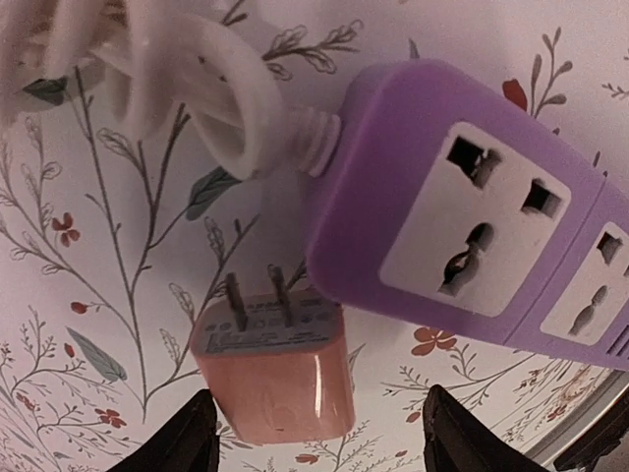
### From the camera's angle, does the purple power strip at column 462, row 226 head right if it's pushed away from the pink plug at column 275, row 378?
yes

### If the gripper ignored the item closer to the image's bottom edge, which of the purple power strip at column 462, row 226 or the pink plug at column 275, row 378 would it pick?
the purple power strip

